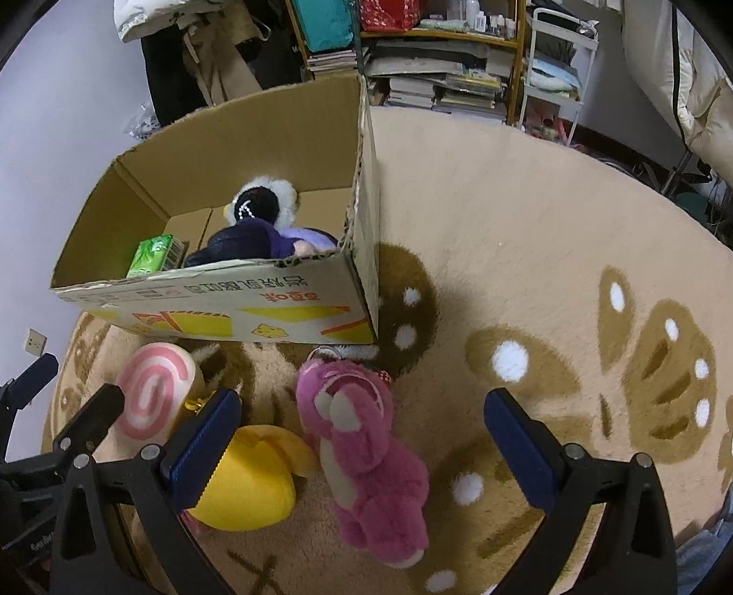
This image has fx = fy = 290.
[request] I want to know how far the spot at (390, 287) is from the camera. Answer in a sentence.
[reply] Looking through the camera, the spot at (390, 287) is about 0.207 meters away.
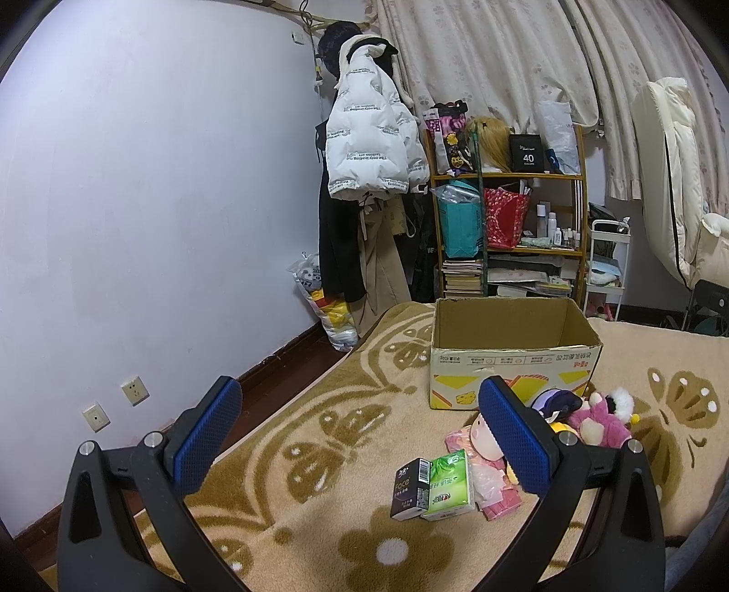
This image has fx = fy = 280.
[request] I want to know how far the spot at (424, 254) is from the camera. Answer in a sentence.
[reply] Looking through the camera, the spot at (424, 254) is about 1.336 meters away.
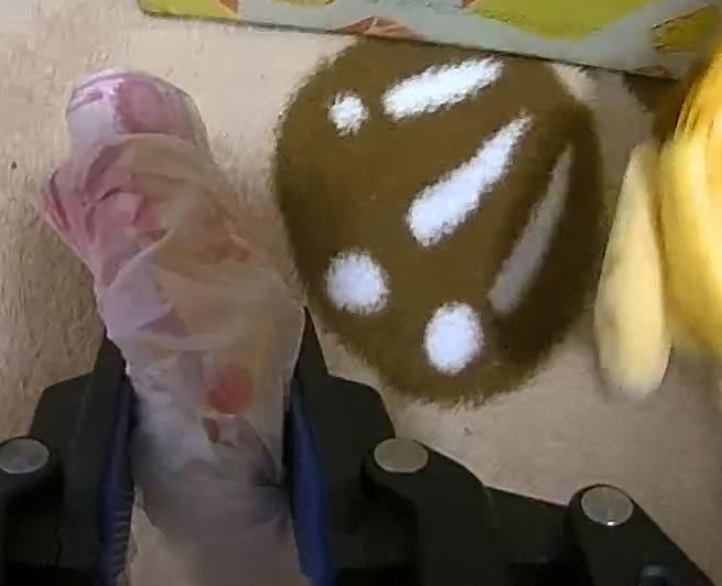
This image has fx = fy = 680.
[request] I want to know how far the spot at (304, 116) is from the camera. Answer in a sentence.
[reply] Looking through the camera, the spot at (304, 116) is about 0.195 meters away.
